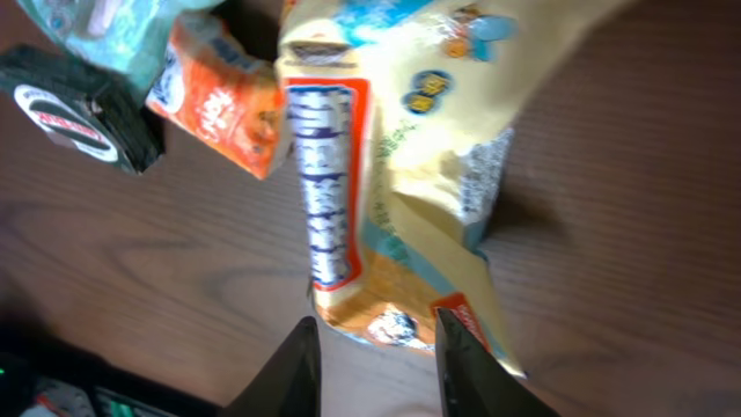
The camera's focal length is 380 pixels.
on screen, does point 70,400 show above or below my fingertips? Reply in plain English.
Point 70,400 appears below the fingertips in the frame.
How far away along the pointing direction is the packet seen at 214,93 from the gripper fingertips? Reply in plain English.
The remaining forward travel before the fingers are even with the packet seen at 214,93 is 0.101 meters.
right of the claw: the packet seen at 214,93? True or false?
false
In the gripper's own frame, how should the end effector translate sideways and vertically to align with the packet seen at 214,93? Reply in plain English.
To line the gripper up with the packet seen at 214,93 in its own frame, it should move 0.069 meters left and 0.048 meters up.
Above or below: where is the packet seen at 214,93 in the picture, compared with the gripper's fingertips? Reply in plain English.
In the picture, the packet seen at 214,93 is above the gripper's fingertips.
